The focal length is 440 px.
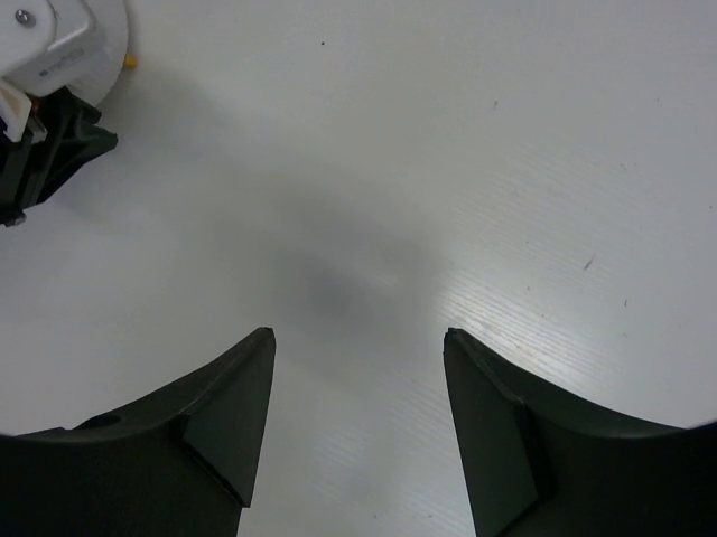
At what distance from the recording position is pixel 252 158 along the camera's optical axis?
1.115ft

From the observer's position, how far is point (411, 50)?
328 millimetres

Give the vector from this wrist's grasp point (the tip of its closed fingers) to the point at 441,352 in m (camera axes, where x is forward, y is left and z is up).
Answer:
(0.179, -0.059, -0.037)

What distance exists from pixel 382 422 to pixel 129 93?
1.073ft

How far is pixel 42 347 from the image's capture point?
0.357m

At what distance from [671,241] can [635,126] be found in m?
0.086

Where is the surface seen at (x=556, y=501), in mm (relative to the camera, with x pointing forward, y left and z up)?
(65, -28, -34)

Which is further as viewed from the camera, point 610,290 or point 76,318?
point 76,318

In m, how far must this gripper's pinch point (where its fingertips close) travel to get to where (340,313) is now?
0.187

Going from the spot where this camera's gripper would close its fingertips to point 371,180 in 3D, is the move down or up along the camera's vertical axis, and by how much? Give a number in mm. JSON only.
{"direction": "up", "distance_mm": 92}

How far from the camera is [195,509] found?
0.263 feet

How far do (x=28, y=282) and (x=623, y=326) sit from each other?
0.466m

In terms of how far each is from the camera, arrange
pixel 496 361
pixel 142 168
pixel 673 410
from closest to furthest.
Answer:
pixel 496 361 → pixel 673 410 → pixel 142 168

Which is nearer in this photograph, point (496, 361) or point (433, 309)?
point (496, 361)

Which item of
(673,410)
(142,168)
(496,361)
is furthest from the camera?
(142,168)

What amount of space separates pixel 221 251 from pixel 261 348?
23.2 centimetres

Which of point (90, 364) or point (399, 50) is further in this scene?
point (90, 364)

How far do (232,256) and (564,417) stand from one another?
303 millimetres

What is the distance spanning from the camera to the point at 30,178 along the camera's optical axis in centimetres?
24.0

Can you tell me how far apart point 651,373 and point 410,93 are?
26.9cm

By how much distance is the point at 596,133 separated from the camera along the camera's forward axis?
12.47 inches

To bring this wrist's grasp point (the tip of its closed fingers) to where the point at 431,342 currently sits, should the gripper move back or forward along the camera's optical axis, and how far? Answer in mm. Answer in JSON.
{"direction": "forward", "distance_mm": 179}

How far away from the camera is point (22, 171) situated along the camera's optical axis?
0.777 feet

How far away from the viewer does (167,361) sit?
0.347 m

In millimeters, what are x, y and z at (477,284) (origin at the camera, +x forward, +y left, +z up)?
(325, -82, -8)

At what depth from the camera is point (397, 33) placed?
329mm

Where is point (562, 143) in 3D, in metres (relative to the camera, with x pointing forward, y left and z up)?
(0.319, -0.143, 0.095)
